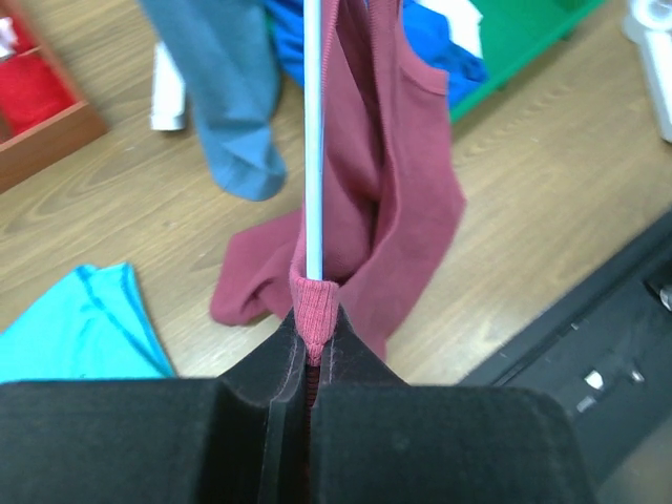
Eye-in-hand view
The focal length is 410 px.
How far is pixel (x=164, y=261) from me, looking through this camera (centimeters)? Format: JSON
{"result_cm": 42.1}
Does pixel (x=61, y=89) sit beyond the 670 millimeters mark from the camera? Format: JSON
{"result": false}
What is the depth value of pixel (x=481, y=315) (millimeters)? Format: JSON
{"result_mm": 428}
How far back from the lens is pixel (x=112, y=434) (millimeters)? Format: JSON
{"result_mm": 31}
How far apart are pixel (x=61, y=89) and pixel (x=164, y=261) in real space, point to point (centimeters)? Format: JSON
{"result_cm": 20.8}
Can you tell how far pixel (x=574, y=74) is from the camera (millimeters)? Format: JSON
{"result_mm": 522}
